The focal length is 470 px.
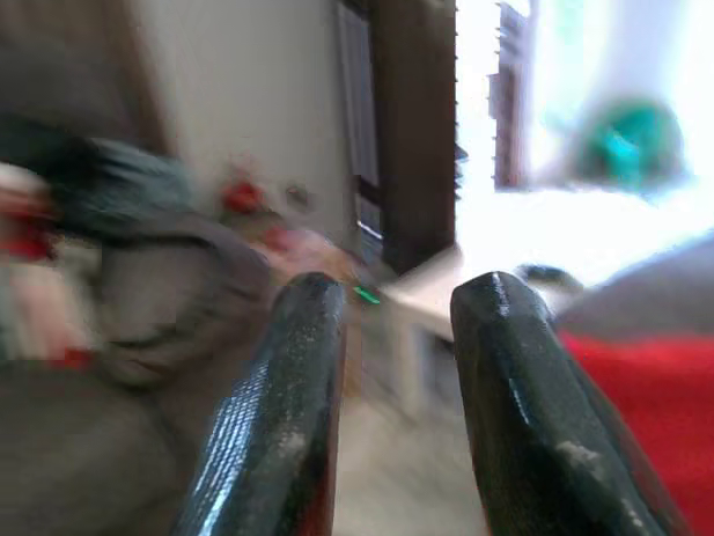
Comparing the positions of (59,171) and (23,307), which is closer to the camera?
(23,307)

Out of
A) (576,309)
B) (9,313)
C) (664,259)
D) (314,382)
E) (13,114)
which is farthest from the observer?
(13,114)

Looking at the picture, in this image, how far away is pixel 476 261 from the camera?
3.778 feet

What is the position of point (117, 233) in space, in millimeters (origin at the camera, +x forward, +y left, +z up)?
(866, 444, 64)

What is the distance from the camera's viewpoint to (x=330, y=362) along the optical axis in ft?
0.225

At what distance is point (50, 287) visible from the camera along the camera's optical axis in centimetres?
71.8

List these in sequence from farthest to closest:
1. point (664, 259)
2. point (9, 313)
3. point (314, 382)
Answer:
point (9, 313)
point (664, 259)
point (314, 382)

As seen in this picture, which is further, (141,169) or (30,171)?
(141,169)

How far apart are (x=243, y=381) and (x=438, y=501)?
3.364 feet

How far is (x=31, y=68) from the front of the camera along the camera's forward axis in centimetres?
97.7

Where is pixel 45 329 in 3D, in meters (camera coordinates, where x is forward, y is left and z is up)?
(0.716, 0.476, -0.094)

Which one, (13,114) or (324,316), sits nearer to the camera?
(324,316)

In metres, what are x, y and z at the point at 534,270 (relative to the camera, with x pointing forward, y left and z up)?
(1.032, -0.394, -0.005)

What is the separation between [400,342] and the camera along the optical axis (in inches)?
42.49

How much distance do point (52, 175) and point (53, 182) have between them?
13 millimetres

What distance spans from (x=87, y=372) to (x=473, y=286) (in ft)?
2.539

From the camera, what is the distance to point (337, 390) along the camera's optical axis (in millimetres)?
71

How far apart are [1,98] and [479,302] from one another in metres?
1.195

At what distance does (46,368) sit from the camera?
0.722 metres

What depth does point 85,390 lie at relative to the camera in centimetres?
69.7

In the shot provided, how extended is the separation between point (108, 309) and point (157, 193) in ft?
1.164

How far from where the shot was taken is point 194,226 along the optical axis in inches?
32.94
